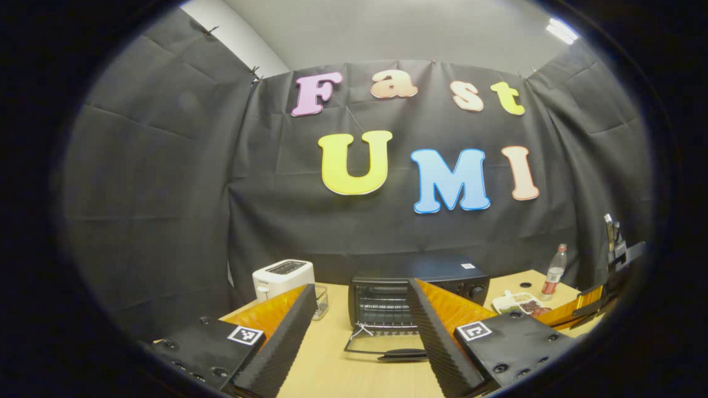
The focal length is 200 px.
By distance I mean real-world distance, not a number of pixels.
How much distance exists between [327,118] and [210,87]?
0.810 m

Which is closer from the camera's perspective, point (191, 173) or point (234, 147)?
point (191, 173)

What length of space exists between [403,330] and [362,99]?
3.744ft

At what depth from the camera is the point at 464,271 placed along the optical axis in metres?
0.424

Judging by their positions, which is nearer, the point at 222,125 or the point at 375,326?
the point at 375,326

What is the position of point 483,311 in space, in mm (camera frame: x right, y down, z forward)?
(73, 74, 78)

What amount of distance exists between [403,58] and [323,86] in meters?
1.657

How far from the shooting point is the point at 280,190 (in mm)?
911

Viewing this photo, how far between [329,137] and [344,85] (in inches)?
16.31

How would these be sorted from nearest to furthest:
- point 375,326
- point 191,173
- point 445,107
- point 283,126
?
point 375,326 → point 191,173 → point 445,107 → point 283,126

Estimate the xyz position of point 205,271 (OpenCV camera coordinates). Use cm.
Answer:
(-68.7, 38.5, 67.1)

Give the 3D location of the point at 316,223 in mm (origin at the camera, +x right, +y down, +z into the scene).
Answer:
(-170, 124, 875)

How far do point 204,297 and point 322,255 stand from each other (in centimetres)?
64.4

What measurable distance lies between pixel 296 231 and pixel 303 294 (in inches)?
31.45

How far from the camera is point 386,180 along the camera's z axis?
2.800 feet

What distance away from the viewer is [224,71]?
0.861m

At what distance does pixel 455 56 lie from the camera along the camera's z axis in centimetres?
153.9

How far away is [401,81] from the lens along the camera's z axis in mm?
907

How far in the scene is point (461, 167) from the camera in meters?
0.807

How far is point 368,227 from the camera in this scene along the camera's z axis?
0.841 meters

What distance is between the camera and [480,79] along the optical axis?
0.813 m

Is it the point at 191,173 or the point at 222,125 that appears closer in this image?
the point at 191,173

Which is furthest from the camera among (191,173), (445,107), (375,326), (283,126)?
(283,126)
